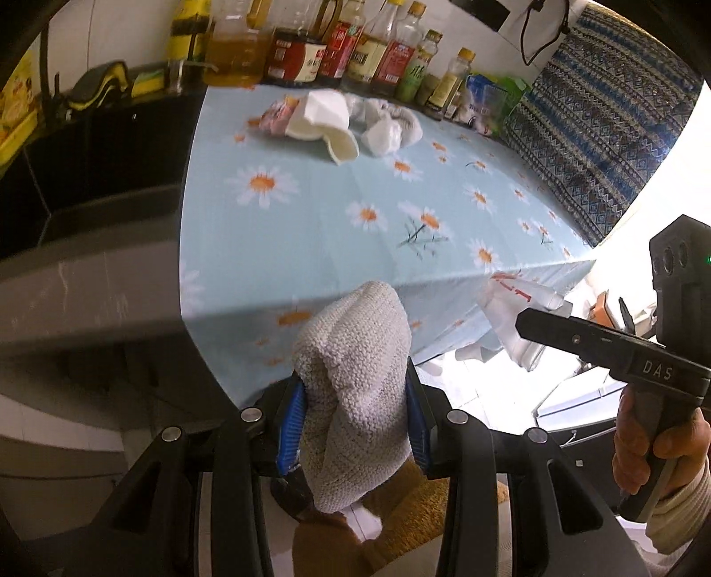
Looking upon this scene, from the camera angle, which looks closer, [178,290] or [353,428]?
[353,428]

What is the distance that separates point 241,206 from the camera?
0.206 metres

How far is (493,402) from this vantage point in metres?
1.243

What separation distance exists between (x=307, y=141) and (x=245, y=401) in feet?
1.401

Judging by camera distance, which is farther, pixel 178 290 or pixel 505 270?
pixel 505 270

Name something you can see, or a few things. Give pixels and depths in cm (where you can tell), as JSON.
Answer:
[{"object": "patterned fabric", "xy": [590, 133]}, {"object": "crumpled white paper cup", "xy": [325, 120], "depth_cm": 23.7}, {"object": "grey-white knitted cloth", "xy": [356, 355], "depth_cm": 9.1}, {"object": "daisy tablecloth", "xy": [356, 204], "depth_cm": 25.3}, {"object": "pink wrapper", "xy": [276, 118], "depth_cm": 24.5}]

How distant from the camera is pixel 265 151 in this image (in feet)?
0.833

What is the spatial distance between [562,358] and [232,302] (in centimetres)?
226.5

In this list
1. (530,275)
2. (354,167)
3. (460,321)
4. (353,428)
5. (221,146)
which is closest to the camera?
(353,428)

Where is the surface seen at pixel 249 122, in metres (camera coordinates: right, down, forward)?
(-0.137, -0.220, 0.277)

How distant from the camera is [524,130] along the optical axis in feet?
2.118

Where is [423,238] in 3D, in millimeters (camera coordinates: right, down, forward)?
(66, -58, 262)

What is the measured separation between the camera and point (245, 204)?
208mm

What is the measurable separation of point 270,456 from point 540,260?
42.8cm

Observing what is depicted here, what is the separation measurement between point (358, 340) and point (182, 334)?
0.142 m

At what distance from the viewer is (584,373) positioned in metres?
1.310

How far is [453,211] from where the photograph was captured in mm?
312

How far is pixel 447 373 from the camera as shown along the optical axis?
1.243 meters
